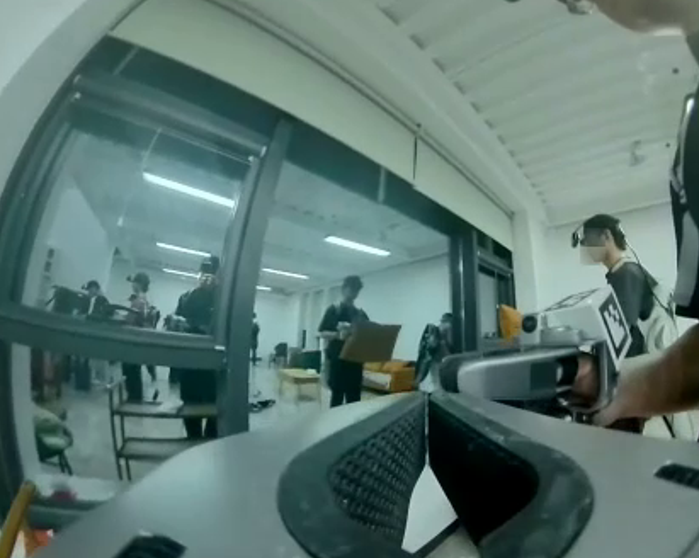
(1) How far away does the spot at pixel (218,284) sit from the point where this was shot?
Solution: In camera coordinates, the spot at pixel (218,284) has a depth of 91.9 cm.
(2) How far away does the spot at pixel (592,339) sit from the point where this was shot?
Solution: In camera coordinates, the spot at pixel (592,339) has a depth of 15.3 cm.
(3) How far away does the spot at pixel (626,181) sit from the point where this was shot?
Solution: In camera coordinates, the spot at pixel (626,181) has a depth of 164.0 cm.
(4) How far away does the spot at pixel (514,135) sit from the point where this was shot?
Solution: In camera coordinates, the spot at pixel (514,135) has a depth of 169.1 cm.
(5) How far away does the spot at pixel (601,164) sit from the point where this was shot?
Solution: In camera coordinates, the spot at pixel (601,164) has a depth of 159.3 cm.
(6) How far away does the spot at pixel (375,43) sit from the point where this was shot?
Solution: In camera coordinates, the spot at pixel (375,43) has a depth of 108.7 cm.
